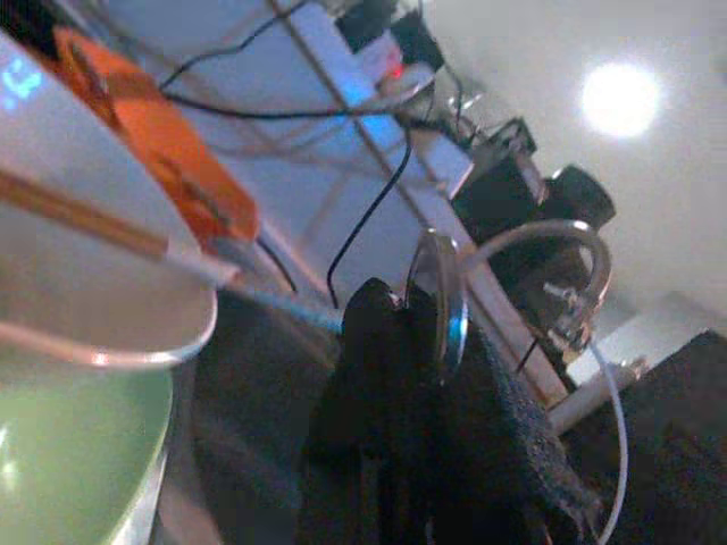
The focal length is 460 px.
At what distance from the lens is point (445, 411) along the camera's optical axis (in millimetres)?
63

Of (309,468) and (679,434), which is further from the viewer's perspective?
(679,434)

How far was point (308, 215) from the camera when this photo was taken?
0.563 metres

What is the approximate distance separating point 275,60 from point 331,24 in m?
0.069

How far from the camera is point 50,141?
173mm

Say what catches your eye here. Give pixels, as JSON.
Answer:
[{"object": "metal utensil", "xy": [442, 298]}]

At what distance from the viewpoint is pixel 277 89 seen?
1.583 ft

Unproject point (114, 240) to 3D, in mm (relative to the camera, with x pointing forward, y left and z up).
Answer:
(164, 91, 13)

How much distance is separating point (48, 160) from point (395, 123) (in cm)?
41.6

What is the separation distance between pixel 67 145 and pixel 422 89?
1.446 ft

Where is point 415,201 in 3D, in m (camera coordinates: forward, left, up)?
(0.579, -0.062, 0.093)

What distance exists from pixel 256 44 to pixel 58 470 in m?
0.429

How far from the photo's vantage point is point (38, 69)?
176mm

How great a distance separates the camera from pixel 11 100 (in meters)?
0.166

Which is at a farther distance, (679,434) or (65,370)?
(679,434)

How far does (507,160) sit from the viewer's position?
2.277 ft

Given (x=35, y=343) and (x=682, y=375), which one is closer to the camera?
(x=35, y=343)

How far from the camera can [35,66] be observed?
0.176 m
